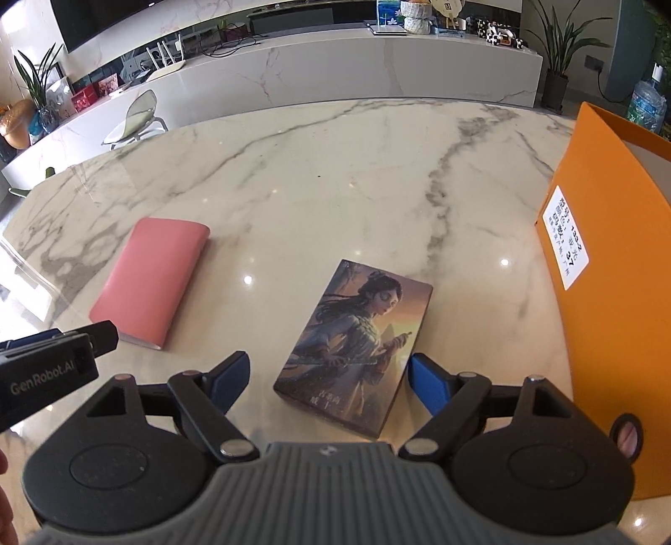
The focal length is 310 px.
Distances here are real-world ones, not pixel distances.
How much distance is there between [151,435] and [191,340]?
14.8 cm

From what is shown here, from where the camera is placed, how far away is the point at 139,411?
64 mm

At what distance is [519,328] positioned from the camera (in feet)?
0.563

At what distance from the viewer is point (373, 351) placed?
5.94 inches

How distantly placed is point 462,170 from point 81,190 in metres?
0.504

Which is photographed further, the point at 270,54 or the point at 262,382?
the point at 270,54

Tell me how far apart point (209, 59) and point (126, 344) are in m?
1.417

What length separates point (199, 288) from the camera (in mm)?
215

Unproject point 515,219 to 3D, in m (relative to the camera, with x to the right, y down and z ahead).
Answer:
(0.151, -0.051, 0.222)

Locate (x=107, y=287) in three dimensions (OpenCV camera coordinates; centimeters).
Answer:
(-16.9, 0.4, 19.6)

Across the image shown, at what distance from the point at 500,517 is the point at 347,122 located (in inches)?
14.48

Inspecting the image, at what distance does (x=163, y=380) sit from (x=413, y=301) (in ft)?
0.530

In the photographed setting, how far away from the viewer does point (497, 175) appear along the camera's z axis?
255mm

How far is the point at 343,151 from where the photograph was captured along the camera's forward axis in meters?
0.292

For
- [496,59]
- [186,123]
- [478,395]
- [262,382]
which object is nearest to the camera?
[478,395]

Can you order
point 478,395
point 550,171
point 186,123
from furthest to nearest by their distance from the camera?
1. point 186,123
2. point 550,171
3. point 478,395

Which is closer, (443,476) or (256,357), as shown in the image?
(443,476)

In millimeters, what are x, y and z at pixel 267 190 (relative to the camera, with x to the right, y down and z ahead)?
(-56, -82, 268)

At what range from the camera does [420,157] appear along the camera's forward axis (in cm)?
27.7

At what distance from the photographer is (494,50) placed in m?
0.958

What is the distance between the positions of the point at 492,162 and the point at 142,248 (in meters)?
0.326

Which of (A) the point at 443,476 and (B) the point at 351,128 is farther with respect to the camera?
(B) the point at 351,128

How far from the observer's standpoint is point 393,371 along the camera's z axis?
0.473 feet
